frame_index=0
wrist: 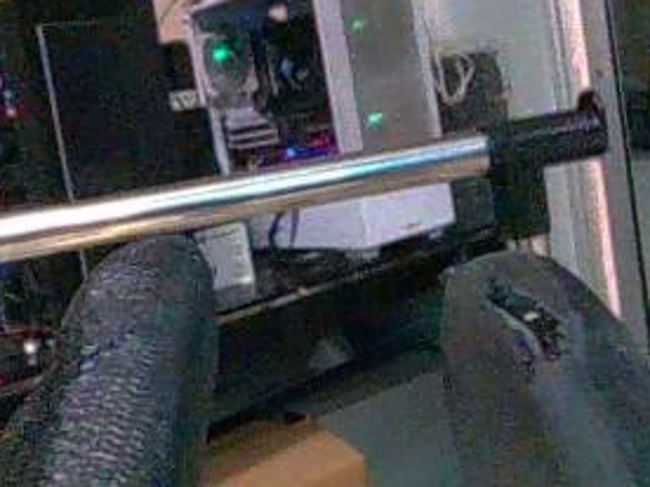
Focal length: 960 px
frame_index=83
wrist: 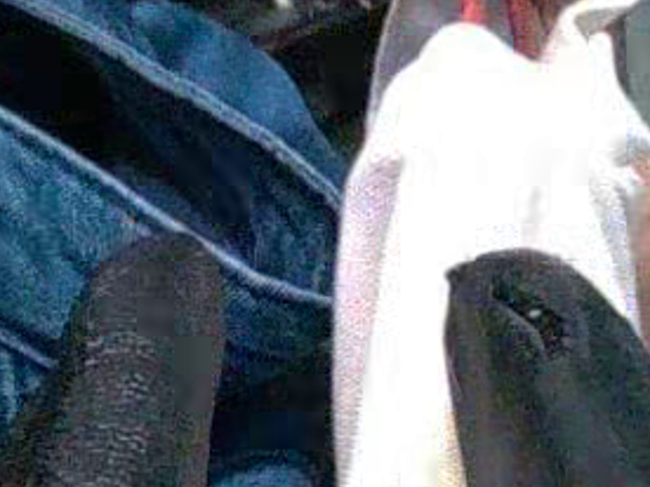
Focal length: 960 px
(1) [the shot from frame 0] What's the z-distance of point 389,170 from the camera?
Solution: approx. 50.4 cm
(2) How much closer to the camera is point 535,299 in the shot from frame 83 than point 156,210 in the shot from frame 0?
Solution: 38.7 cm
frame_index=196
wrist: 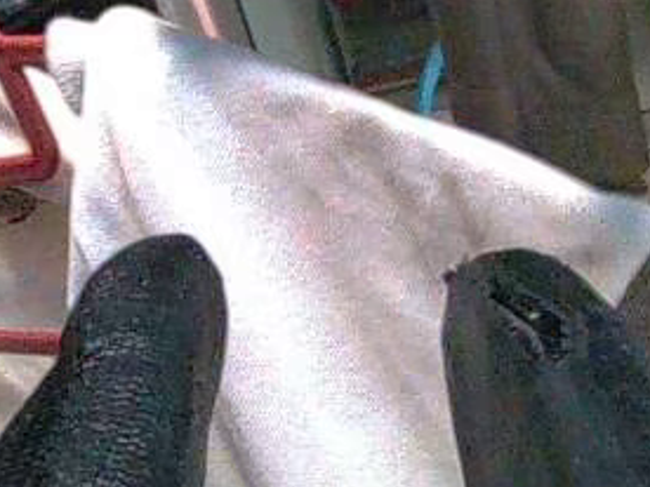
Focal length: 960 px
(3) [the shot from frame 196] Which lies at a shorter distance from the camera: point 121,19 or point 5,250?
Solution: point 121,19
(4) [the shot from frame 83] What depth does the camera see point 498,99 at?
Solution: approx. 14.0 cm
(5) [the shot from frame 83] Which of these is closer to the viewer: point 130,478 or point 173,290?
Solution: point 130,478
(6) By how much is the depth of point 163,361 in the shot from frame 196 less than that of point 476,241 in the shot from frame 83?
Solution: 4.6 cm
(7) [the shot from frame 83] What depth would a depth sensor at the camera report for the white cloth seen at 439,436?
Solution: approx. 9.8 cm
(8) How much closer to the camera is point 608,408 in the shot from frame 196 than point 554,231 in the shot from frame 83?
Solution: 5.8 cm
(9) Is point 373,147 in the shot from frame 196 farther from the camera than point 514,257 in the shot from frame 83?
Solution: yes
